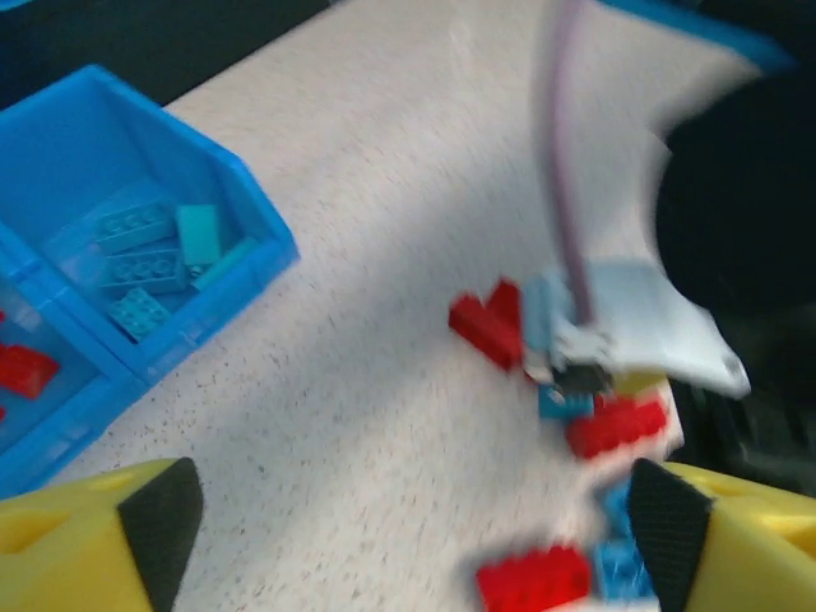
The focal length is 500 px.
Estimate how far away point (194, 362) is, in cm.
39.7
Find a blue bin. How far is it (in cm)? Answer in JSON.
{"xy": [92, 149], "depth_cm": 45.6}
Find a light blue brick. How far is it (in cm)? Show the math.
Position in the image: (199, 228)
Opposite edges: (179, 243), (220, 237)
Apparent span = √((220 − 179)² + (243 − 237)²) = 41 px
Real span ≈ 3.5 cm
Depth = focal length × real span / apparent span = 500 × 3.5 / 41 = 42.7 cm
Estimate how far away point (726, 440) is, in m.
0.176
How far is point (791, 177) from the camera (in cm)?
10.5
